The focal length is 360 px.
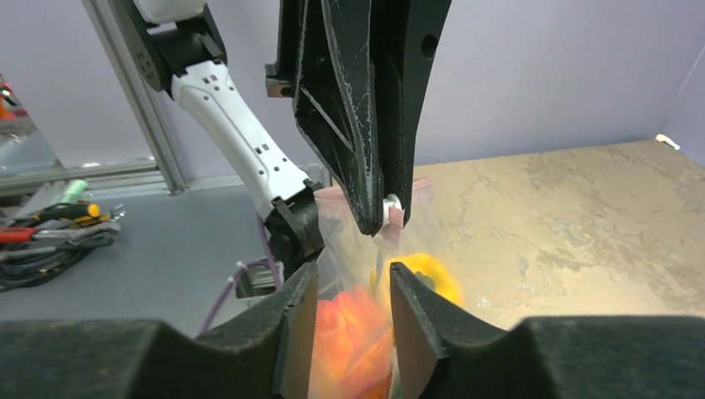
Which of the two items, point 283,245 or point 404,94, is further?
point 283,245

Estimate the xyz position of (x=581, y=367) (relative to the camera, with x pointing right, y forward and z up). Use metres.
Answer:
(0.020, 0.032, -0.015)

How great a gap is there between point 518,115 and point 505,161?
0.10 meters

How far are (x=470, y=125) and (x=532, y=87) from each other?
0.13 m

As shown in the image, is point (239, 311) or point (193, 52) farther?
point (239, 311)

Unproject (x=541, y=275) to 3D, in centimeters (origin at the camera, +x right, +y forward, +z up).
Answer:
(25.5, 50.2, -10.0)

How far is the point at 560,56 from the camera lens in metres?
0.67

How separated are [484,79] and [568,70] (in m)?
0.17

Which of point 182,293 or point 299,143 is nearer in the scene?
point 182,293

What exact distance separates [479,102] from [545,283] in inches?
14.62

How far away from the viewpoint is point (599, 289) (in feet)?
1.57

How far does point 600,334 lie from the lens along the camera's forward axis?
1.32 inches

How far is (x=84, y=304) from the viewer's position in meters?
0.50

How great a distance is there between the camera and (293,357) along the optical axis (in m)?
0.09

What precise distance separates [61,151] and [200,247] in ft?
1.51

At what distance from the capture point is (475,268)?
51.8 cm

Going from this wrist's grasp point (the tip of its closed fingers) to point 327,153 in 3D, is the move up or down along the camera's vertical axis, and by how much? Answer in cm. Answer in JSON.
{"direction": "up", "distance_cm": 5.2}

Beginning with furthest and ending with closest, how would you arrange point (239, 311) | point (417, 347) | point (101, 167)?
point (101, 167) → point (239, 311) → point (417, 347)

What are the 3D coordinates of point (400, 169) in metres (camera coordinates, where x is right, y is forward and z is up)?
(0.018, 0.162, 0.016)

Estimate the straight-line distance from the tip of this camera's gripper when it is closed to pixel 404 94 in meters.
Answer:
0.08

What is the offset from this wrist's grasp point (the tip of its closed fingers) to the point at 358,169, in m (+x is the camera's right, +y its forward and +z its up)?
(0.002, 0.007, 0.041)

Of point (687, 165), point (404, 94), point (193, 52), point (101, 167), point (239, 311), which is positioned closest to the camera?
point (404, 94)

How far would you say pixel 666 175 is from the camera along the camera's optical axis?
0.66 meters

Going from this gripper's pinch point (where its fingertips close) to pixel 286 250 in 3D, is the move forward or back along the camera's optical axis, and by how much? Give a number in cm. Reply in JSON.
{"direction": "forward", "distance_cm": 27.3}

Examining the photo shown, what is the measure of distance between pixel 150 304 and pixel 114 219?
20.8 cm

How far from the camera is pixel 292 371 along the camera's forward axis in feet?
0.29

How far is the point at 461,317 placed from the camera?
0.08 meters
